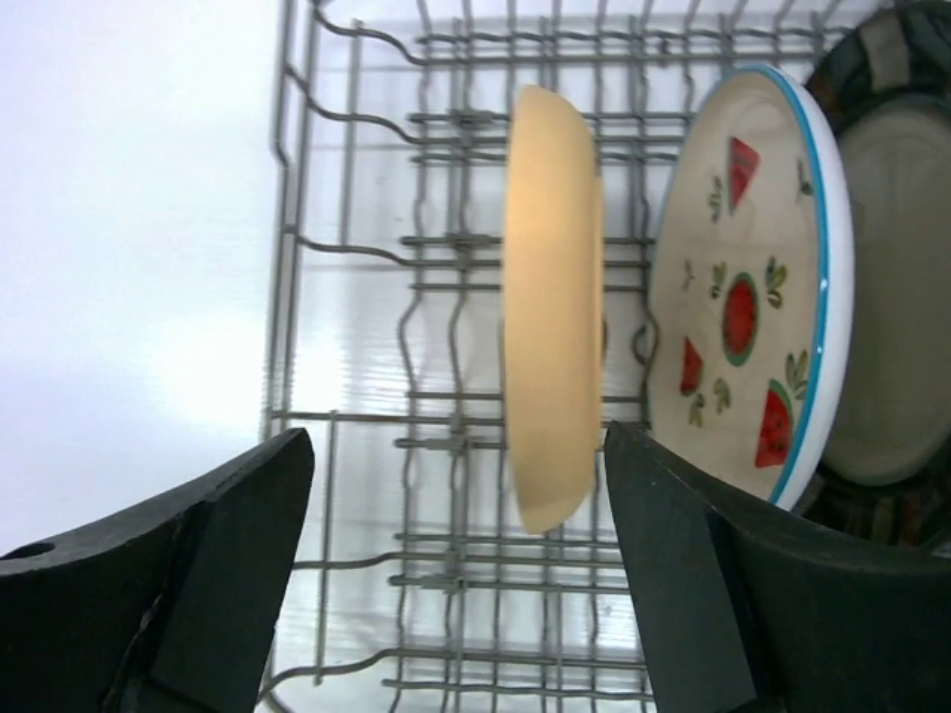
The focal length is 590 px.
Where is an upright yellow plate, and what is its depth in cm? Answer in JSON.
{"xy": [553, 312], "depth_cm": 19.1}
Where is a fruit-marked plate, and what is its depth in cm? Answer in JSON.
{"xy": [736, 320], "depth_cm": 26.3}
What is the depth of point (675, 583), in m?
0.096
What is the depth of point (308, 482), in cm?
14.2
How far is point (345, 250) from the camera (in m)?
0.393
